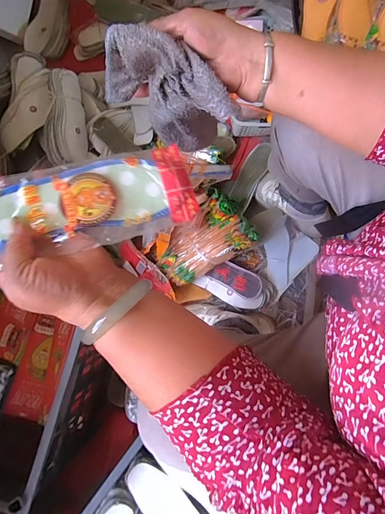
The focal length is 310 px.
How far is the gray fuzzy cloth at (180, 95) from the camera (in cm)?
35.7
